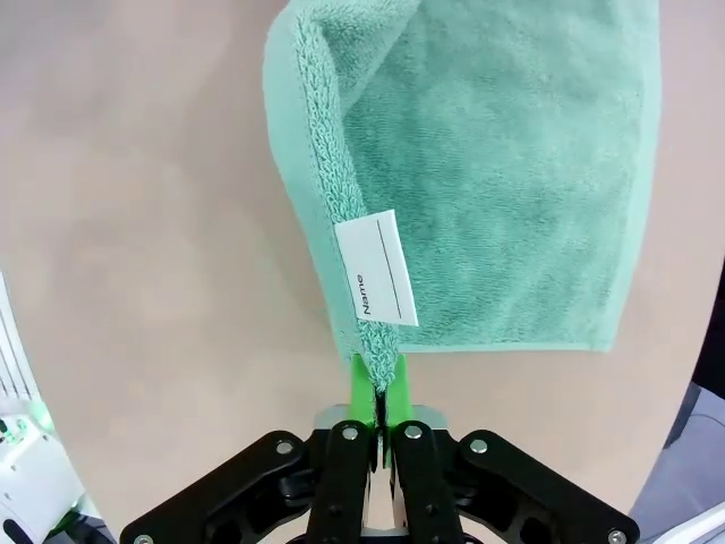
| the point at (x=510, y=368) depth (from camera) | 27.4 cm |
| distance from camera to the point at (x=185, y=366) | 26.4 cm |
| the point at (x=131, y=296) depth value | 24.7 cm |
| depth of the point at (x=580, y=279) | 25.2 cm |
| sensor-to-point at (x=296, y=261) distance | 24.3 cm |
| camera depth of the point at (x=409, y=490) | 8.5 cm |
